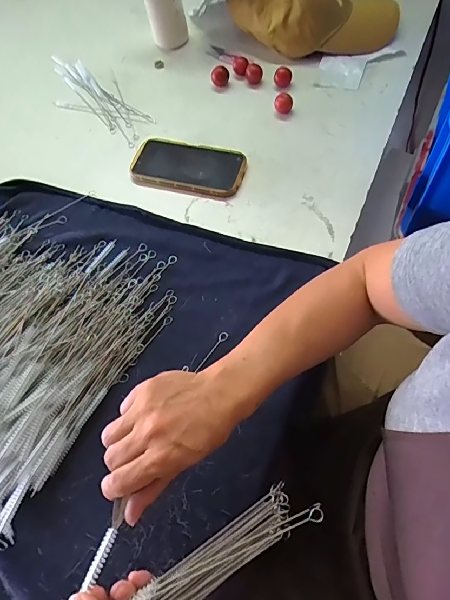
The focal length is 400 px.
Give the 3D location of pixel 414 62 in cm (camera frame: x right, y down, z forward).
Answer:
(30.3, -37.9, 63.7)

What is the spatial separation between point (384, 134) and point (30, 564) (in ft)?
2.232

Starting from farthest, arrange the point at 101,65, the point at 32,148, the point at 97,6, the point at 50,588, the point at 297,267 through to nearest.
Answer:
1. the point at 97,6
2. the point at 101,65
3. the point at 32,148
4. the point at 297,267
5. the point at 50,588

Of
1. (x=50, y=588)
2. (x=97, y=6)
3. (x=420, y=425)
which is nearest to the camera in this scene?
(x=420, y=425)

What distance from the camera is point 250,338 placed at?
35.6 cm

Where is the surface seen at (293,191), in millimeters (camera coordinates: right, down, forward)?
(97, -153, 562)

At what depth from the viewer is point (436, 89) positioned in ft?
2.540

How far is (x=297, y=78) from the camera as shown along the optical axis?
638 millimetres

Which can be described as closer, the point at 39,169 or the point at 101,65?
the point at 39,169

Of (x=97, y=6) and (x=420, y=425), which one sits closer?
(x=420, y=425)

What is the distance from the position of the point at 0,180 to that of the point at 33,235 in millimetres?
130

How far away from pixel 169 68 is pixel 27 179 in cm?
30.9

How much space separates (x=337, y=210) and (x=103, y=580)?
19.51 inches

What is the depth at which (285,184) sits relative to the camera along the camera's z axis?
1.863 ft

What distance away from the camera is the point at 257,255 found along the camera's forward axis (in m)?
0.520

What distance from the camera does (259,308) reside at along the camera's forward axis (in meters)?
0.492

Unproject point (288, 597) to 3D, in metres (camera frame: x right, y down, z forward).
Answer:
(0.078, 0.364, 0.489)

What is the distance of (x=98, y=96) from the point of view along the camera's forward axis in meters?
0.676

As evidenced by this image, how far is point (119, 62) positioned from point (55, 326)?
0.517 m

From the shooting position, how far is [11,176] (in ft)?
2.019

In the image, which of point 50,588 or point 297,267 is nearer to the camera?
point 50,588

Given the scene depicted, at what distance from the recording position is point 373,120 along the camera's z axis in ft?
1.947

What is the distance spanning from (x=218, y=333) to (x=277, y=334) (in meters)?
0.148
